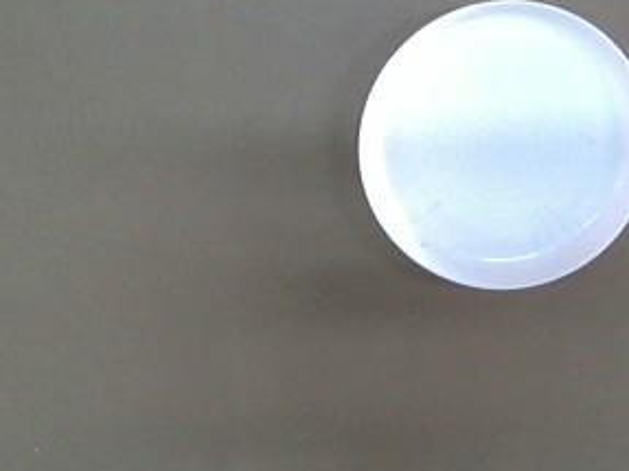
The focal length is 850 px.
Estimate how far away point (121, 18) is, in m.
0.534
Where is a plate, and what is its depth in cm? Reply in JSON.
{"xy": [505, 150], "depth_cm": 54.5}
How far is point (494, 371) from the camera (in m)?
0.589
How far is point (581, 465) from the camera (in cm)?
60.4
